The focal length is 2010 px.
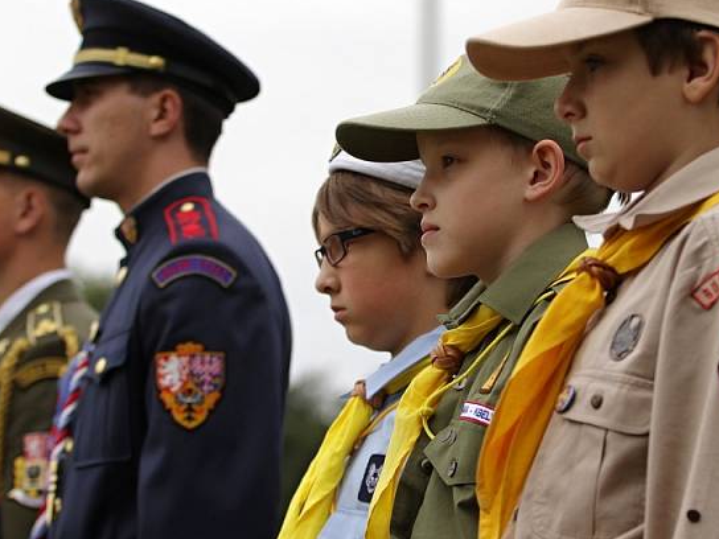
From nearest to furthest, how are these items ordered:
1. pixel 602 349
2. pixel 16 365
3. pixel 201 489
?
pixel 602 349 < pixel 201 489 < pixel 16 365

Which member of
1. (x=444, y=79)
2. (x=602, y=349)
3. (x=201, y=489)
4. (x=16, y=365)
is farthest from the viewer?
(x=16, y=365)

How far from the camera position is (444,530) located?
3402mm

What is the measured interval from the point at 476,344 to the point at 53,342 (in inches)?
127

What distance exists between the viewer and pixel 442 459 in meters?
3.46

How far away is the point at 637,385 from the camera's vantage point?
2873mm

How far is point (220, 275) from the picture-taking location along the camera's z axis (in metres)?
5.39

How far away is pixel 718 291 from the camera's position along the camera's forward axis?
2.77 m

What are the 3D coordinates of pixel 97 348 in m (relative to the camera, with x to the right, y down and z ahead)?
(-0.73, 0.22, 5.55)

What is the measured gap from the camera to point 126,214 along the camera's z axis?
5749 millimetres

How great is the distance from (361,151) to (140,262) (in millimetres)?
1633

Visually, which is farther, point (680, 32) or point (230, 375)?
point (230, 375)

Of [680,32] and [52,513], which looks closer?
[680,32]

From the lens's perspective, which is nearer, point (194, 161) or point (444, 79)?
point (444, 79)

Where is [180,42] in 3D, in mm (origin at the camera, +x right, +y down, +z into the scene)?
(-525, -665, 5890)

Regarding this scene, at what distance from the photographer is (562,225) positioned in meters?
3.75

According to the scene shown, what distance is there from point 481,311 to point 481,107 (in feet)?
1.24

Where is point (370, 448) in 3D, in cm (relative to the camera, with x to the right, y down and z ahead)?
(2, 37, 420)

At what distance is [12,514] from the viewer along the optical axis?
252 inches

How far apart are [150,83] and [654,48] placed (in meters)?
3.07

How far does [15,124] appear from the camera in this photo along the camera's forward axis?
732cm

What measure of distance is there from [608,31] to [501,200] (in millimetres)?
768

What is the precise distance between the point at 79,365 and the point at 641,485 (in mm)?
3191
